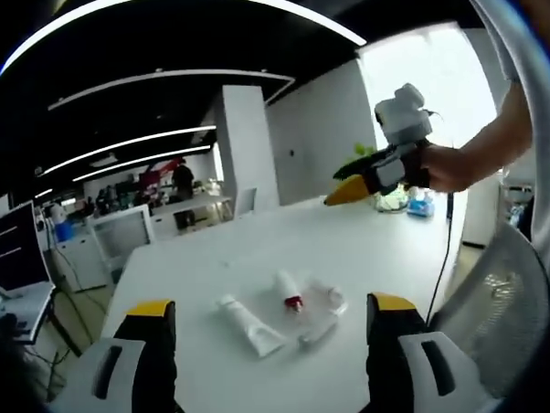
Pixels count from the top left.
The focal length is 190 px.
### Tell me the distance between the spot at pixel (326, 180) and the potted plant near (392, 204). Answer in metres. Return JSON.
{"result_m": 2.32}

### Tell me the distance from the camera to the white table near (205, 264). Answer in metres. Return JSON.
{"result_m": 0.65}

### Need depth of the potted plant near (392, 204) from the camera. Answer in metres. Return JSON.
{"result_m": 0.93}

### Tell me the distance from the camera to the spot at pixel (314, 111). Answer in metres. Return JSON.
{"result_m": 3.03}

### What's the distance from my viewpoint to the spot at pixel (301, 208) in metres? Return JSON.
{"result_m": 1.29}

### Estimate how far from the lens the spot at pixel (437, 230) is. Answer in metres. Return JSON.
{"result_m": 0.55}

